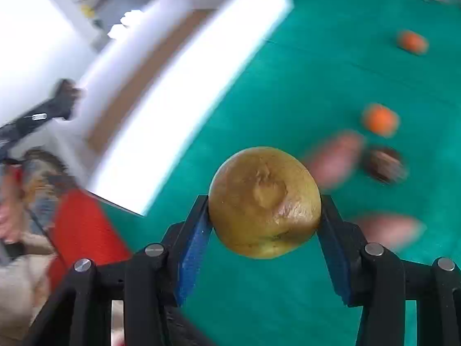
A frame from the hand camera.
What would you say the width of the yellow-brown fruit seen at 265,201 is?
My estimate is 1.8 inches.
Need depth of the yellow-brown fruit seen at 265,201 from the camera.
It's 3.6 inches away.
